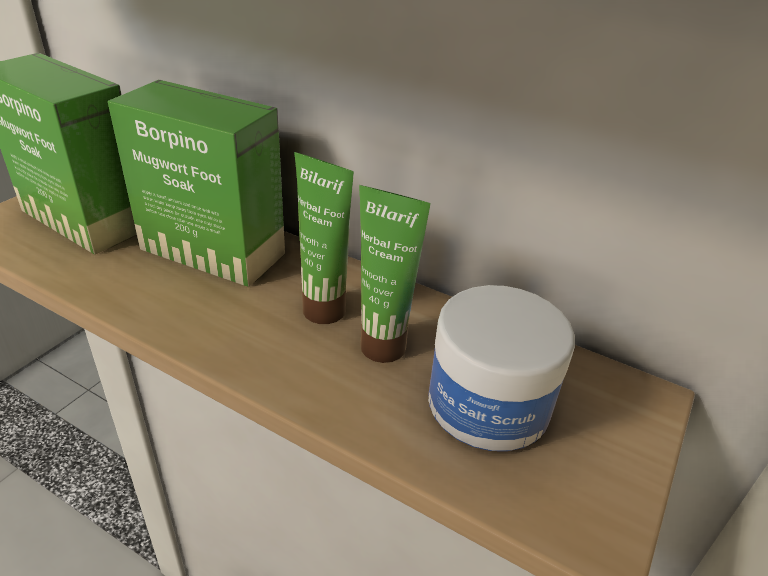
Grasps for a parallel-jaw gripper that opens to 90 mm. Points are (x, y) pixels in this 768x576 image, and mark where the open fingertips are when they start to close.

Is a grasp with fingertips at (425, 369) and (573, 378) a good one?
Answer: Yes

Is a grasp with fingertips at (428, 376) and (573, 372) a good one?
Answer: Yes

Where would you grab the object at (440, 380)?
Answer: [[427, 345], [571, 381]]

